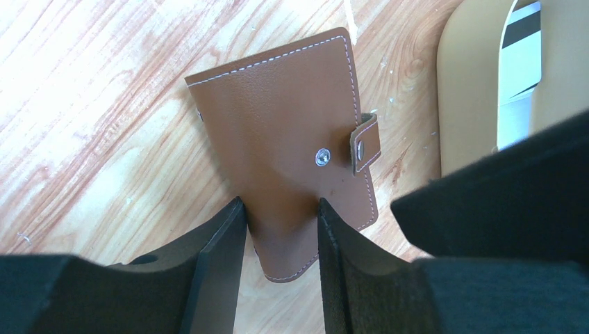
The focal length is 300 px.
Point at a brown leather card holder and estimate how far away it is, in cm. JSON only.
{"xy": [293, 136], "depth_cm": 12.8}
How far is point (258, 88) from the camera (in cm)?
11.4
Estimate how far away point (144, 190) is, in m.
0.135
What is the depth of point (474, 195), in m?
0.061
